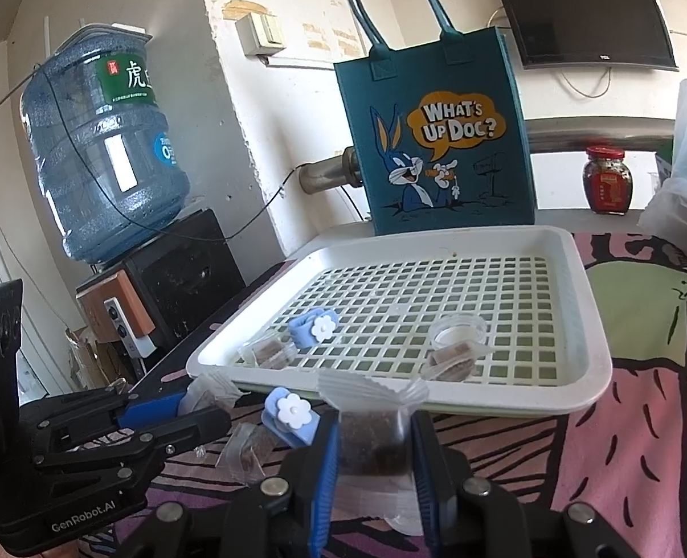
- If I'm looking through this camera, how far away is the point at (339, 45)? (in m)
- 0.832 m
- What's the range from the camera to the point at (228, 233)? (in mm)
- 655 mm
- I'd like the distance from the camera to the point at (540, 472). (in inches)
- 5.1 in
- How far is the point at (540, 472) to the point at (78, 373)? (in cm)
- 159.7 cm
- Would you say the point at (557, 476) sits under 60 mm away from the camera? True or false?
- False
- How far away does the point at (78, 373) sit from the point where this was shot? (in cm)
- 112.2 cm
